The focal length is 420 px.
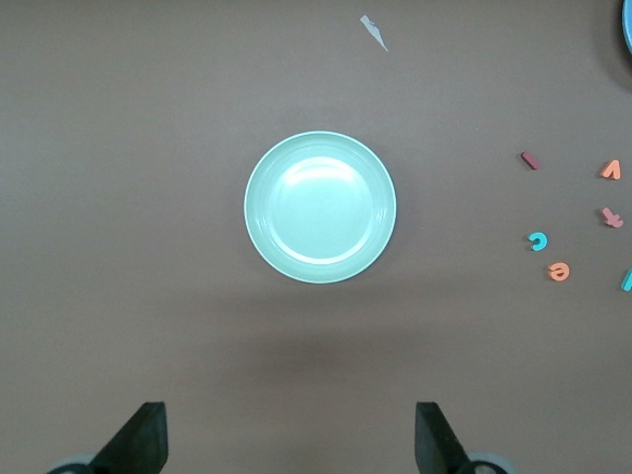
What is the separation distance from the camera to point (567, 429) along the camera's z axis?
58.7 cm

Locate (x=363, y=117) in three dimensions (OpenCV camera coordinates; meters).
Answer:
(0.063, -0.157, 0.560)

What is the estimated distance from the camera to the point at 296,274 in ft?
1.839

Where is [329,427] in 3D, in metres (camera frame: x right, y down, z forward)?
(0.019, 0.276, 0.598)

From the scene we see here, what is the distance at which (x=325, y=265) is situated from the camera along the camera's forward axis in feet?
1.860

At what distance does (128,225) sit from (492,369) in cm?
54.5

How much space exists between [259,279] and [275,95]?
0.249 meters

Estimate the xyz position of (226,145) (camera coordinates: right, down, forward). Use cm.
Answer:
(-11.9, -12.3, 56.9)

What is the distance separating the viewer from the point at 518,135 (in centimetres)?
55.5

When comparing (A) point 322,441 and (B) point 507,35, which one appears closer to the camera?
(B) point 507,35

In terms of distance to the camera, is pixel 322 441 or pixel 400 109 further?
pixel 322 441

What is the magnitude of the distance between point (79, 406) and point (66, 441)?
0.062 m

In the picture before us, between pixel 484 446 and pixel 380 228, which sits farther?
pixel 484 446

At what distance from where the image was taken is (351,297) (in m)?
0.581

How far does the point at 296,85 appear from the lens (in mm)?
559

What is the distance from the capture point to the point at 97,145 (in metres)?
0.574

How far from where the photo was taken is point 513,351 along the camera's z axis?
1.902 feet

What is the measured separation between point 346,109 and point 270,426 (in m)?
0.458

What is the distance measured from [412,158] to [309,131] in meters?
0.142

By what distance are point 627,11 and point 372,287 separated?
0.465 meters

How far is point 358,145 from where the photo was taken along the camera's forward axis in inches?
21.12
